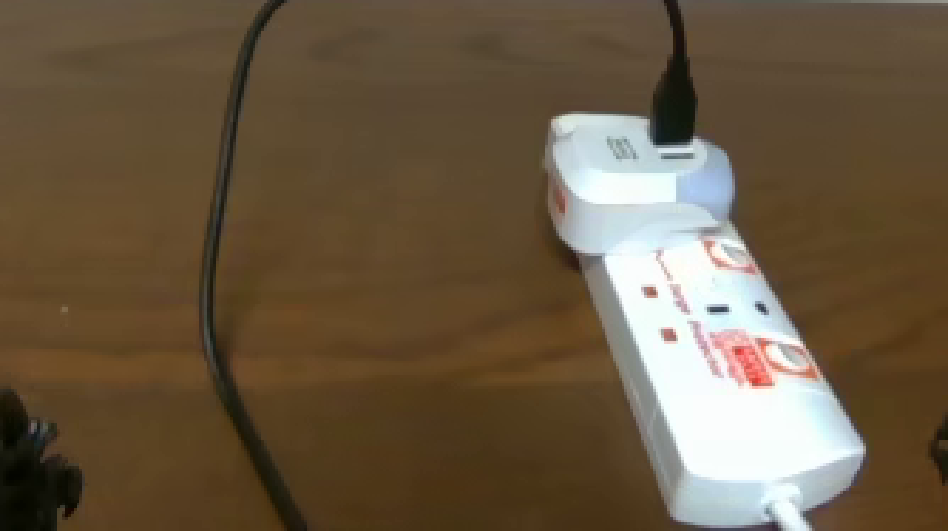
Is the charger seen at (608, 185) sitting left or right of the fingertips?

Right

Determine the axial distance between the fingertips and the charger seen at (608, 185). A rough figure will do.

24 cm

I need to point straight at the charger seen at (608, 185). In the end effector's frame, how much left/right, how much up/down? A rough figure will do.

5 cm to the right, 9 cm down

